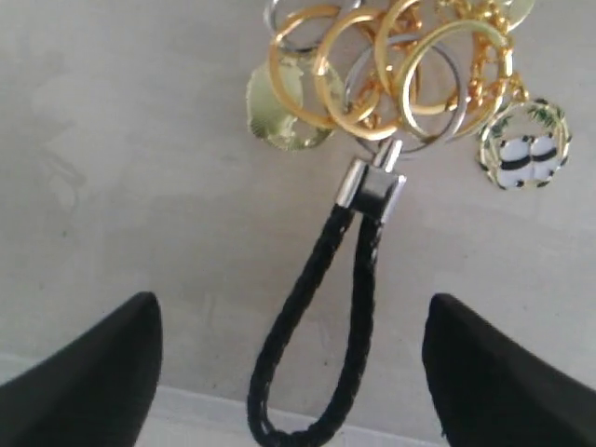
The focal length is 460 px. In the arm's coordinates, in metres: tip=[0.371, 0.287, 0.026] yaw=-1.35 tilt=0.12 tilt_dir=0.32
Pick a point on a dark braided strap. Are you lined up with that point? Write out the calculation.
Dark braided strap: pixel (319, 433)
Spot straight below the gripper: (294, 285)
Error right in the picture ≈ 0.008 m
Error up in the picture ≈ -0.049 m
Picture right, in the arm's axes = (cos(yaw), sin(yaw)) = (cos(-1.35), sin(-1.35)) = (0.219, -0.976)
Picture up, in the arm's axes = (-sin(yaw), cos(yaw)) = (0.976, 0.219)
Move = error right × picture right + error up × picture up = 0.008 × (0.219, -0.976) + (-0.049) × (0.976, 0.219) = (-0.046, -0.019) m
Target = tip + move = (0.371, 0.287) + (-0.046, -0.019) = (0.325, 0.268) m
Length of the move = √((-0.046)² + (-0.019)²) = 0.050 m
Lined up (within 0.02 m)? 0.050 ≥ 0.02, so no
